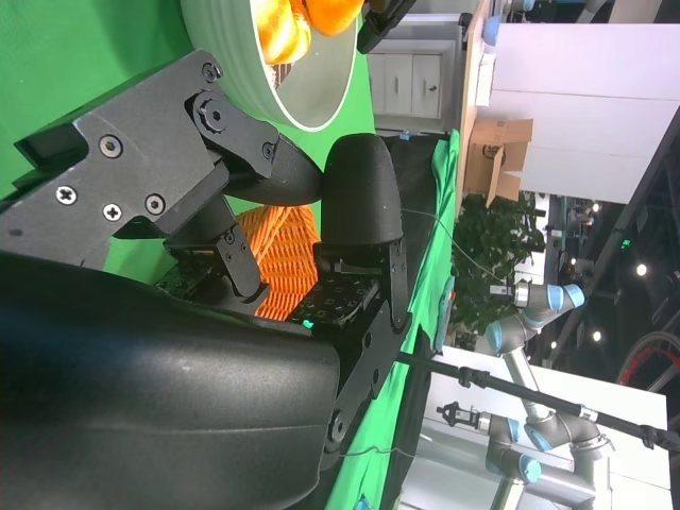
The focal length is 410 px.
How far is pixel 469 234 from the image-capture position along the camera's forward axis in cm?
442.4

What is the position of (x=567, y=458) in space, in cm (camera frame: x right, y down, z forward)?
(82.7, 75.9, 152.0)

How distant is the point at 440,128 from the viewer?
2.738 metres

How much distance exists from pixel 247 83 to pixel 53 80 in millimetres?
116

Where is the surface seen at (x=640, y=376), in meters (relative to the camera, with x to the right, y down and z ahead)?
(3.230, 1.342, 4.480)

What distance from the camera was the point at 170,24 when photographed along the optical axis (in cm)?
30.8

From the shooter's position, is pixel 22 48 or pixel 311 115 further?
pixel 311 115

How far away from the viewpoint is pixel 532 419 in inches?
60.34

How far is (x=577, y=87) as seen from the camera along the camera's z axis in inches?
85.97

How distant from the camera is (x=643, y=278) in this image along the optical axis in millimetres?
4564

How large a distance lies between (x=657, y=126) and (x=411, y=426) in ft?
7.060

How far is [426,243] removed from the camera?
3.674 feet

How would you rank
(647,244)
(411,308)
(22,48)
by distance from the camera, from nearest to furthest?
(22,48), (411,308), (647,244)

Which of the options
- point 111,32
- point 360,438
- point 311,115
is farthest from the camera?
point 360,438

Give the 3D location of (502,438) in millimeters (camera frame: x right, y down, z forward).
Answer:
(517, 608, 1355)

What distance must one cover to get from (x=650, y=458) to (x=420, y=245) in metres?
1.357

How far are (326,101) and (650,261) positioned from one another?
528.6 centimetres

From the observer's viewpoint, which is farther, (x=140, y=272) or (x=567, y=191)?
(x=567, y=191)

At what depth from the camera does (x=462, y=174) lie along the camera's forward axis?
7.760 ft

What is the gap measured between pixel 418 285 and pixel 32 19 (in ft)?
3.233

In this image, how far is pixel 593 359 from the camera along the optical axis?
505.5 cm

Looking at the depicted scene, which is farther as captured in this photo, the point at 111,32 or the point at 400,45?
the point at 400,45

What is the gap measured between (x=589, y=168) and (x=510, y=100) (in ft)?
2.211
